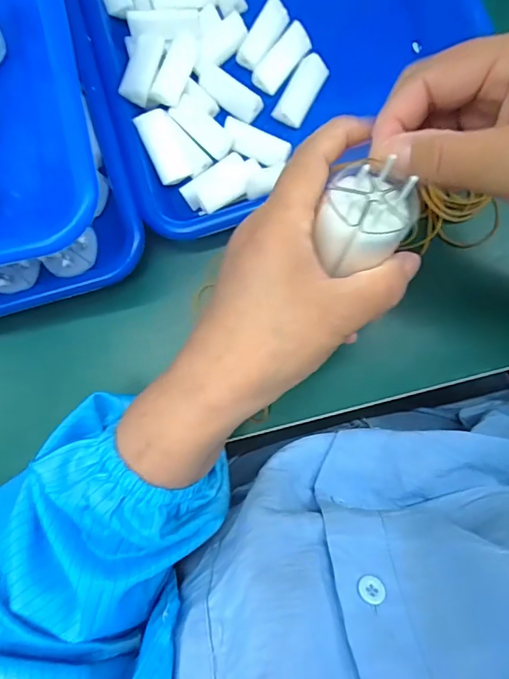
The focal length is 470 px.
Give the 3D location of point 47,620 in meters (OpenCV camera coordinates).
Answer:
(-0.095, 0.129, 0.218)

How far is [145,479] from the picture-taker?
0.729 ft

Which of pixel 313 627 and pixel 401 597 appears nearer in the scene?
pixel 313 627

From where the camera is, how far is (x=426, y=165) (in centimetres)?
19.8

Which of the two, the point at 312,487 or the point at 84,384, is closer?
the point at 312,487

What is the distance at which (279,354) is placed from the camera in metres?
0.204

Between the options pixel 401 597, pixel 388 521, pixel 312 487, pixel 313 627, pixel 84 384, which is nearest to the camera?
pixel 313 627

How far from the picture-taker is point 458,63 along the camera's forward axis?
192 mm

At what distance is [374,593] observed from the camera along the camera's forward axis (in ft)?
0.703

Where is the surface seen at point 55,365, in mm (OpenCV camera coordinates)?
(-156, 20, 372)

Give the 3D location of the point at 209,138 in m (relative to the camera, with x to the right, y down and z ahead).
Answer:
(-0.030, -0.134, 0.315)

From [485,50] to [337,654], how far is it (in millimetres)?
247

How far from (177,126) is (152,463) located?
21.9cm

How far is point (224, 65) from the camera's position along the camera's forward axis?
0.325 m

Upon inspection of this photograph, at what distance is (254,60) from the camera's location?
1.063 ft

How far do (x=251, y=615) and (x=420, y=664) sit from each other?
0.230ft

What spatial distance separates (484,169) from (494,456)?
18.6 cm

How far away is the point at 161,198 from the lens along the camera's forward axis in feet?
1.011

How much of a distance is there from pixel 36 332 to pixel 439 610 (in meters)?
0.320

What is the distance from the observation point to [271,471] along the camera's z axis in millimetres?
286

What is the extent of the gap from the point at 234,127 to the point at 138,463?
0.224 m

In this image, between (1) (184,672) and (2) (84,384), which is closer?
(1) (184,672)

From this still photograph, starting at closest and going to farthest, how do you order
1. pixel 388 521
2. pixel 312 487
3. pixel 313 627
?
pixel 313 627 < pixel 388 521 < pixel 312 487
